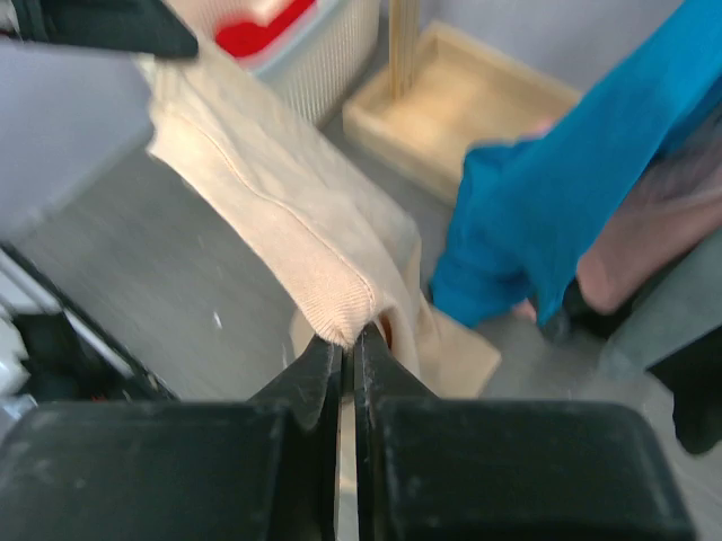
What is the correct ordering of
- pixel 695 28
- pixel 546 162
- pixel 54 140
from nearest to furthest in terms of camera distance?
1. pixel 695 28
2. pixel 546 162
3. pixel 54 140

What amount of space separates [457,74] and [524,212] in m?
0.483

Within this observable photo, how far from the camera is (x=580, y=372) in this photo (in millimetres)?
540

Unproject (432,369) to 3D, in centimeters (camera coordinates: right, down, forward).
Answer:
(9.2, 11.1, 52.7)

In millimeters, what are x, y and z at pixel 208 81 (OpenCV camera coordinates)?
(-73, -96, 218)

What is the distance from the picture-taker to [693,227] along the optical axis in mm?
267

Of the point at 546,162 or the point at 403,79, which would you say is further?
the point at 403,79

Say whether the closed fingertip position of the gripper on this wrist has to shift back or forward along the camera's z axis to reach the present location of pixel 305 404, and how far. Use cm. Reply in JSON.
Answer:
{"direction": "back", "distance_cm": 7.1}

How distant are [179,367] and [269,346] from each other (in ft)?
0.374

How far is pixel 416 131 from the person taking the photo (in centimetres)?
68.7

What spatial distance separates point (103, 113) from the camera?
69.3 cm

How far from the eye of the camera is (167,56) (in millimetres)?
237

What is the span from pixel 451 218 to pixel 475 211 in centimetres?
19.5

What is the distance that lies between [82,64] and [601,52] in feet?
2.466

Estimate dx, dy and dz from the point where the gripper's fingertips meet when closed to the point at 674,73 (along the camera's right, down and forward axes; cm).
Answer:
(14.8, -11.0, 5.1)

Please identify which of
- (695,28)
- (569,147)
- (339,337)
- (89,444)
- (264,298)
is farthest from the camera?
(264,298)

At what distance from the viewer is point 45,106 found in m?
0.620

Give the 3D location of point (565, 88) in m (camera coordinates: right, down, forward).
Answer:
(0.314, -0.278, 0.653)

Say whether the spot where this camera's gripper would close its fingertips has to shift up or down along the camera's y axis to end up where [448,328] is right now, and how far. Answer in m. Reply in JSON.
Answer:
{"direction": "down", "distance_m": 0.047}

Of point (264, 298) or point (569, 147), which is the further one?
point (264, 298)

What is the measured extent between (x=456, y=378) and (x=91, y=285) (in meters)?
0.500

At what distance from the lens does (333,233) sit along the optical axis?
13.3cm

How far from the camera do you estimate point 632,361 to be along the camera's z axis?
0.272m

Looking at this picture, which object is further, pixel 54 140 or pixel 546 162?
pixel 54 140

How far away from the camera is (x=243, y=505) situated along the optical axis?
0.121 feet

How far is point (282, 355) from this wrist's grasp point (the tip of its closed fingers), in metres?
0.425

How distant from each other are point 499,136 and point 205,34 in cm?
50.3
